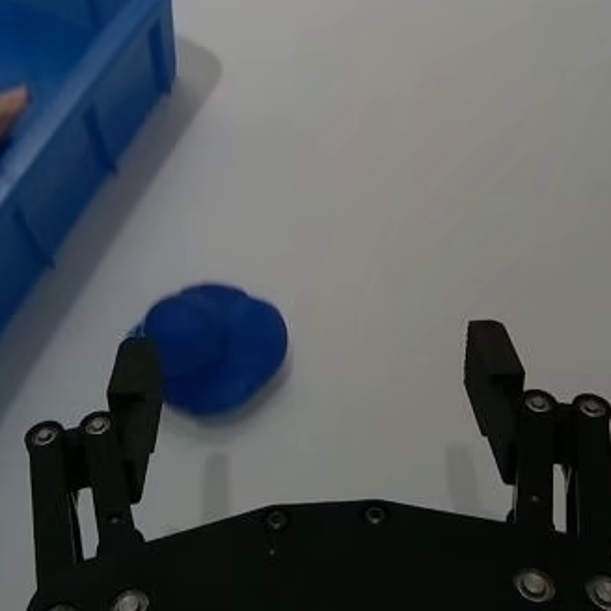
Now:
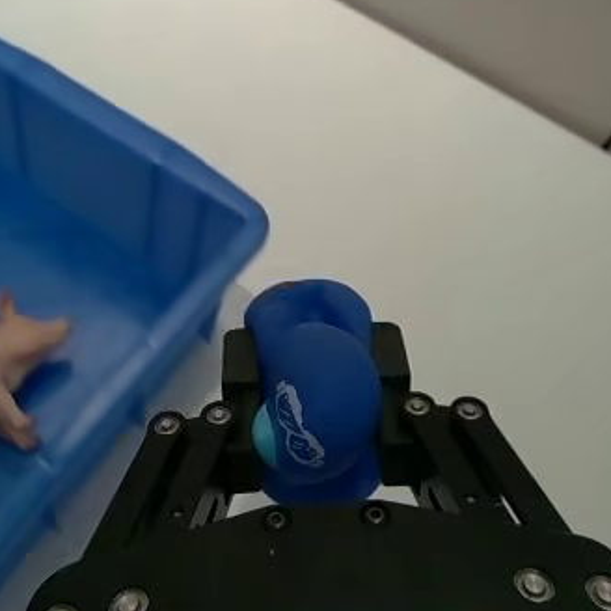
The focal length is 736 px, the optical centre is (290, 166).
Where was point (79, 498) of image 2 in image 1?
[68, 239]
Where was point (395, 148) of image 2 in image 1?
out of view
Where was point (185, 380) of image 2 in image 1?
[152, 131]
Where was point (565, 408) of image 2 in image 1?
[528, 101]
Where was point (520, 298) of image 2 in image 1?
[476, 12]
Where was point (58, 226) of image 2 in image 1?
[7, 18]
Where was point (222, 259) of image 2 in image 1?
out of view
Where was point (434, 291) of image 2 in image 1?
[388, 18]
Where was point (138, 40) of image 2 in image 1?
out of view
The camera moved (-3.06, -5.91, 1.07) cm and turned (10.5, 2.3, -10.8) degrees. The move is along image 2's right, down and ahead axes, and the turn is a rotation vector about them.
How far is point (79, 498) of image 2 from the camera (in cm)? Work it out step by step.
Same point in image 1: (68, 239)
Lens distortion: small
Without the rotation = (68, 239) rotated by (-10.5, -2.3, 10.8) degrees = (5, 332)
Shift in y = 332 - 498 = -166 px
Pixels from centre = 332 - 166 = 166 px
Depth = (focal length * move down - pixels from centre * move ahead) / shift = (736 * (-5.91) - 166 * 1.07) / (-166) = (-4349.76 - 177.62) / (-166) = -4527.38 / (-166) = 27.3 cm
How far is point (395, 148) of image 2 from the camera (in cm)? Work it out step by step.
Same point in image 1: out of view, so can't triangulate
Depth by eye ~ 42.3 cm
